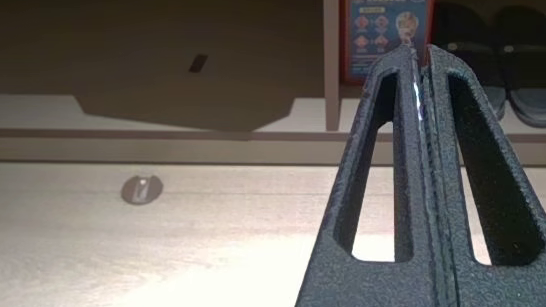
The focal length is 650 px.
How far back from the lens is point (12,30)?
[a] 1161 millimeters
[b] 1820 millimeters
a

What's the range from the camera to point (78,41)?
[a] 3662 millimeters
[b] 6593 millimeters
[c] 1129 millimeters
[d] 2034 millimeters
c

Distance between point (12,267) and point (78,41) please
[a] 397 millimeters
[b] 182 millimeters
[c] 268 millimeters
a

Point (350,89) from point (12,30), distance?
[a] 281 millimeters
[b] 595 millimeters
b

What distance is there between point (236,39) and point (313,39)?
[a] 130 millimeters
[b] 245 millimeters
a

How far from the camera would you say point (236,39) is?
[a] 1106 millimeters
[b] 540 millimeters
a

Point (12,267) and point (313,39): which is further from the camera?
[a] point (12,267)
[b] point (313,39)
b

